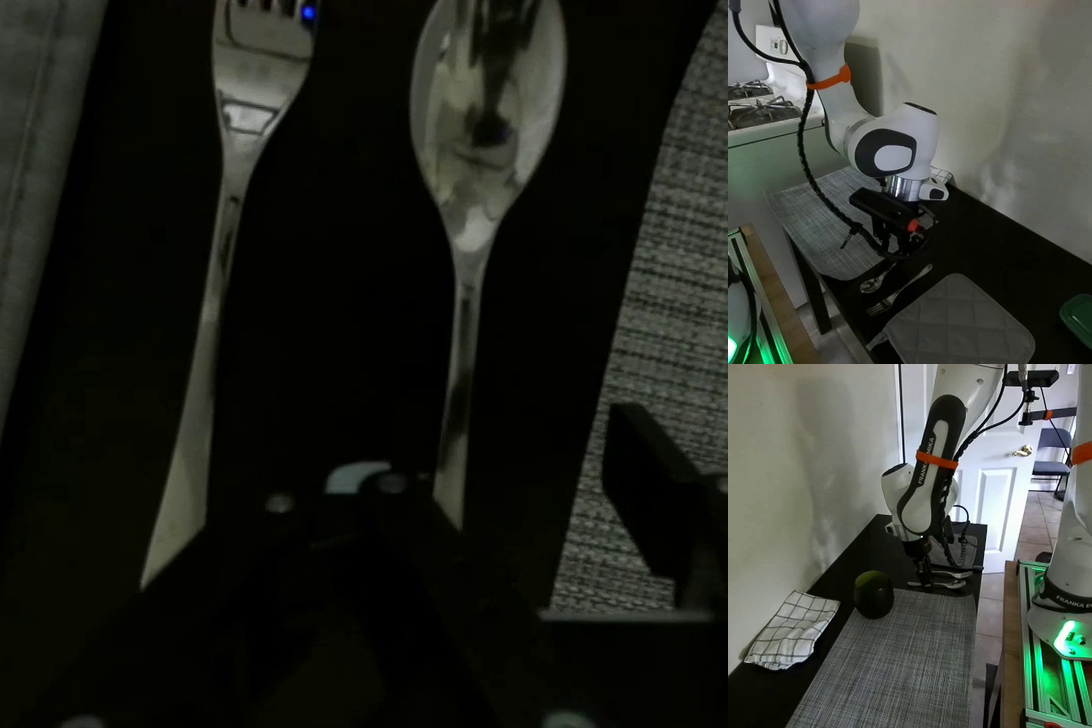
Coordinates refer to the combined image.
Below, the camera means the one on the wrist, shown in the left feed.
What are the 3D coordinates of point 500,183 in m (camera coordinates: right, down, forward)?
(0.031, -0.041, 0.166)

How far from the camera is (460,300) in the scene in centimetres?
17.2

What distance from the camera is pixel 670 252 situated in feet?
0.575

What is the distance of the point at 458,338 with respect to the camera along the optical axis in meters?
0.174

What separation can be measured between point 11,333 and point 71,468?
1.32 inches

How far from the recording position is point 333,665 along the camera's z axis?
0.182 meters

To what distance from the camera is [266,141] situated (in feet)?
0.549

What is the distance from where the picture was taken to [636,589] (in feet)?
0.604

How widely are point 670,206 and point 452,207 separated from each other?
5.3cm

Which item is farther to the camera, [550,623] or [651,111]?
[651,111]

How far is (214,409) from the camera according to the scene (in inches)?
6.83

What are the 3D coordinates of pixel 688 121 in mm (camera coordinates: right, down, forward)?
(76, -57, 172)

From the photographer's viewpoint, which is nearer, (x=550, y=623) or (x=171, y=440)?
(x=550, y=623)

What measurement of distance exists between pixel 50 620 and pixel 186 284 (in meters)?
0.086

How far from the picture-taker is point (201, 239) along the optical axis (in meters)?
0.170

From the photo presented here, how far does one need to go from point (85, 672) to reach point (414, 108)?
0.130 meters
